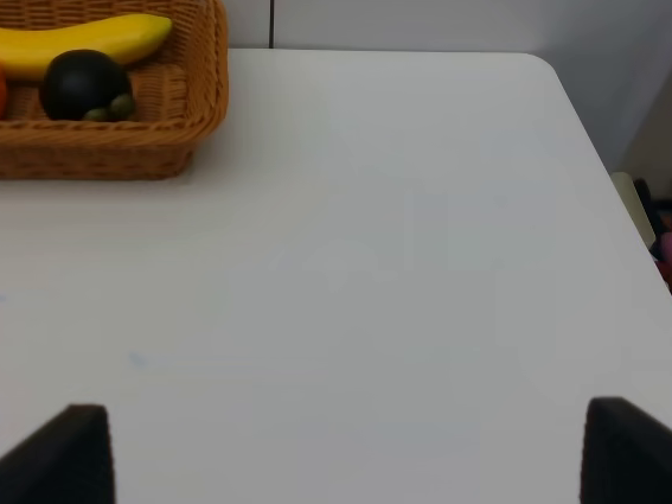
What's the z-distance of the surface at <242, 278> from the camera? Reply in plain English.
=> The camera is separated from the surface at <242, 278> by 0.476 metres.
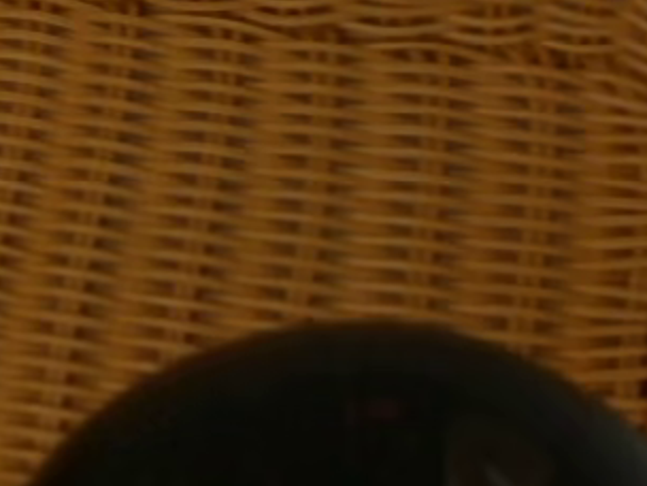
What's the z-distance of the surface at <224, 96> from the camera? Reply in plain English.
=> The camera is separated from the surface at <224, 96> by 0.315 metres.
